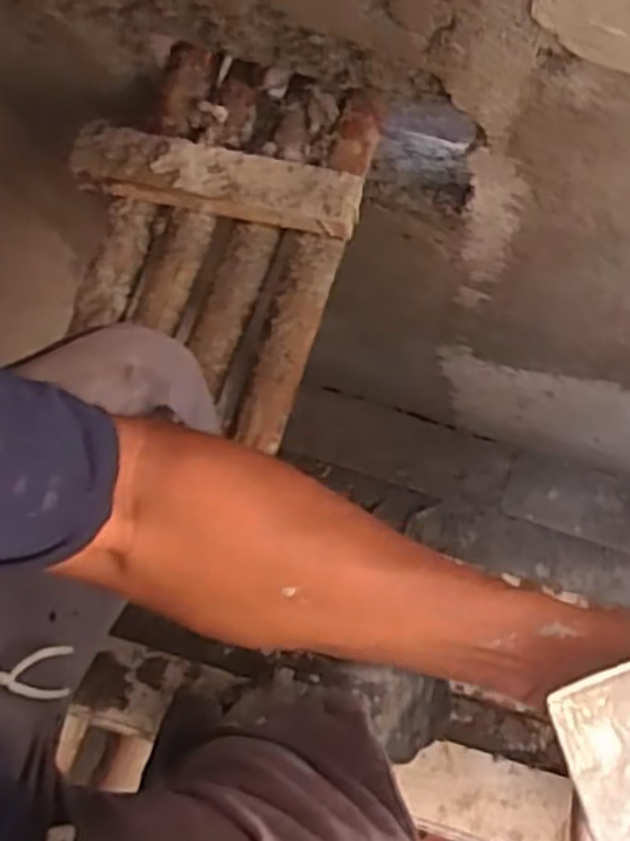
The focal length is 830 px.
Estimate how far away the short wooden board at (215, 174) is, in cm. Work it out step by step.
Opposite edges: (71, 151), (359, 211)
Physical size ≈ 28.8 cm
Size in the image = sqrt((359 - 71)^2 + (211 - 151)^2) = 294 px
Depth = focal length * physical size / size in the image = 830 * 28.8 / 294 = 81.3 cm
